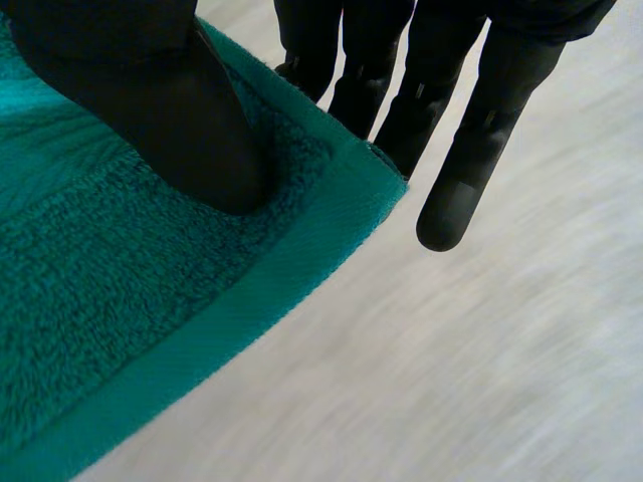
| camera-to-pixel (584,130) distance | 485 mm |
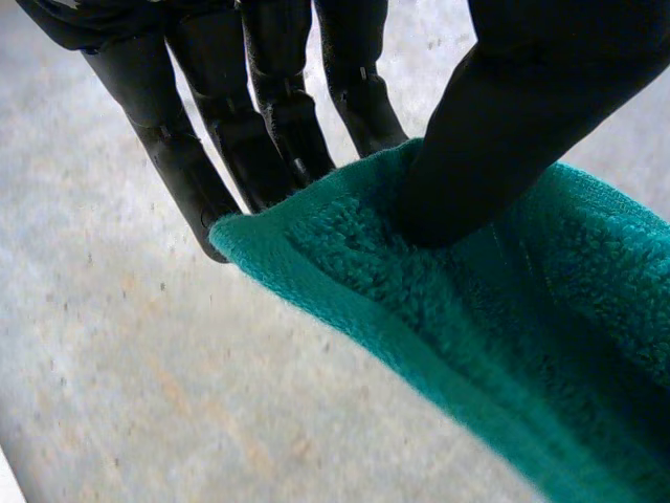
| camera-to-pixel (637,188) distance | 737 mm |
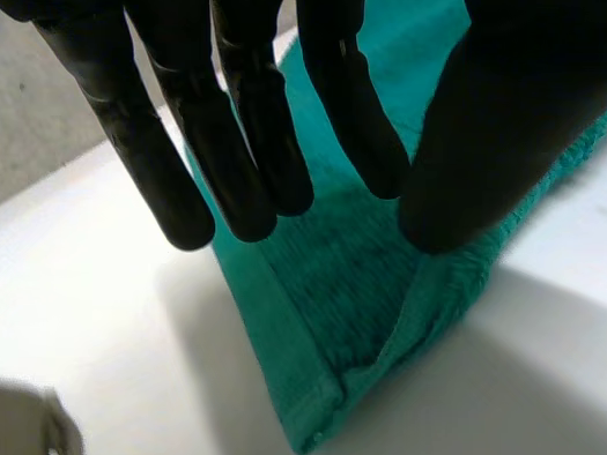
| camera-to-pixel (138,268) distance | 227 mm |
